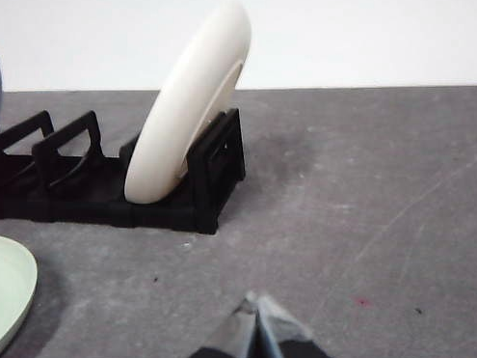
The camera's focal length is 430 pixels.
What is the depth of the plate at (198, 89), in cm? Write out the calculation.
True size ~ 18.0 cm
Edge pixels: (133, 202), (245, 13)
Size in the image = sqrt((245 - 133)**2 + (202 - 13)**2) = 220 px
Distance from the camera = focal length * true size / size in the image = 430 * 18.0 / 220 = 35.2 cm
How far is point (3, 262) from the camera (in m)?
0.36
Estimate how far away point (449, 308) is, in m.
0.30
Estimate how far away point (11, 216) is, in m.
0.45
